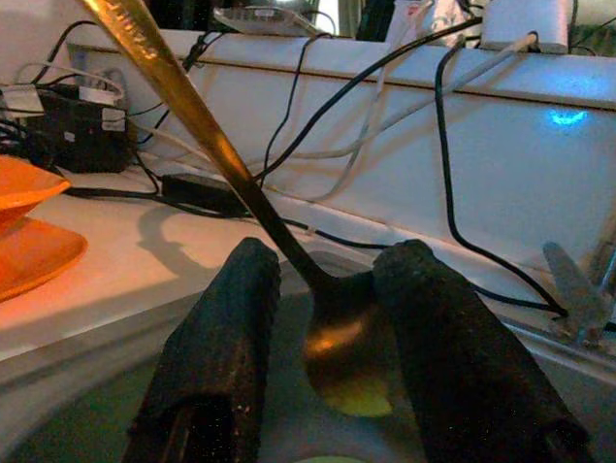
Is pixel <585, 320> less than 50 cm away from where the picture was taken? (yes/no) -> yes
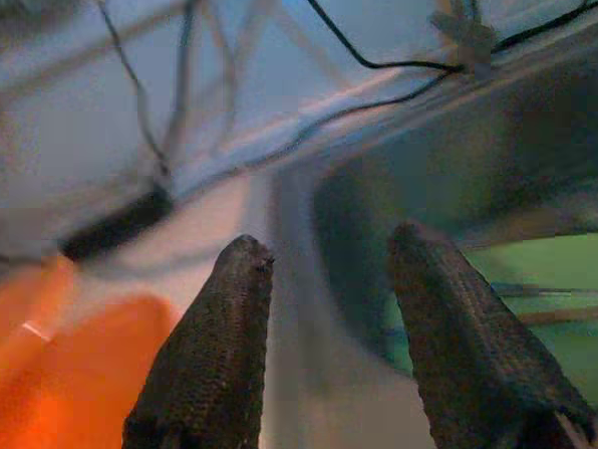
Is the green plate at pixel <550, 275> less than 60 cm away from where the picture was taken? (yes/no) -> yes
